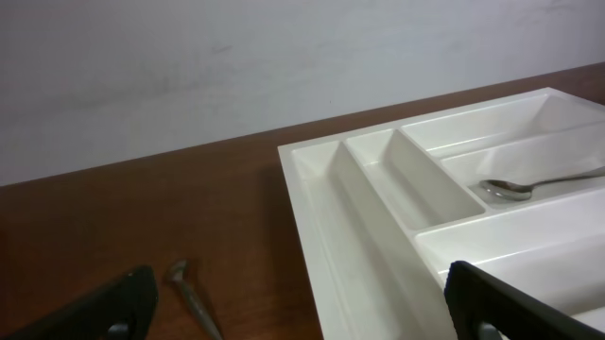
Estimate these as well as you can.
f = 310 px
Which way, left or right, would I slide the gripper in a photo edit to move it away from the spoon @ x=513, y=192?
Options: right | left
left

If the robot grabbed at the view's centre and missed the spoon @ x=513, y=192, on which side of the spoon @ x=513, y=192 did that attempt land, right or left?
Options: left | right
left

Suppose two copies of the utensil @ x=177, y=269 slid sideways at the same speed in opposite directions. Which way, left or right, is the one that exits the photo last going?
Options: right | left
right

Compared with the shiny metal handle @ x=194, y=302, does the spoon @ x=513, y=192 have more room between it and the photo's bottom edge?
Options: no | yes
yes

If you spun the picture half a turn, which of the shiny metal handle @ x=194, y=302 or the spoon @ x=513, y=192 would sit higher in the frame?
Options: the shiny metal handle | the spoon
the shiny metal handle

